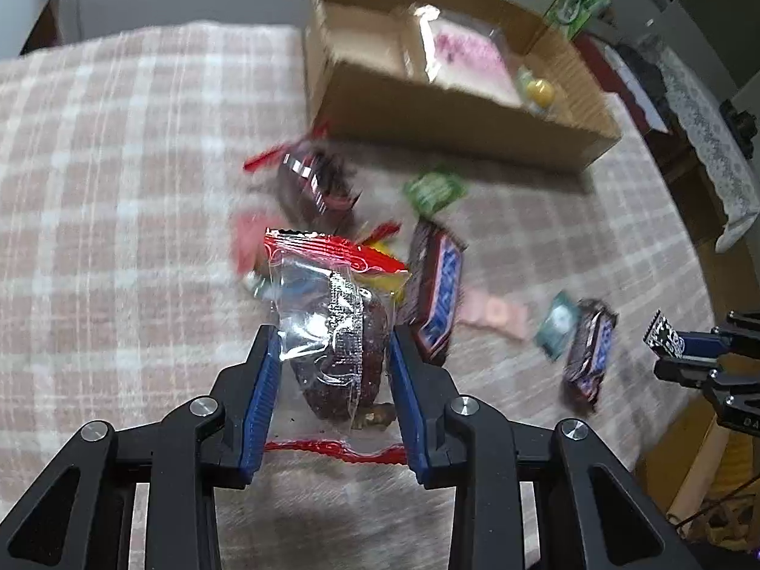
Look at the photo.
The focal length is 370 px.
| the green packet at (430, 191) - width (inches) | 1.0 |
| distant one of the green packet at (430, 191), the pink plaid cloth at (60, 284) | green packet |
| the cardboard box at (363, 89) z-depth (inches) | 7.3 |
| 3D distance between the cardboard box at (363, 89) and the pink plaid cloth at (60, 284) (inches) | 7.4 |
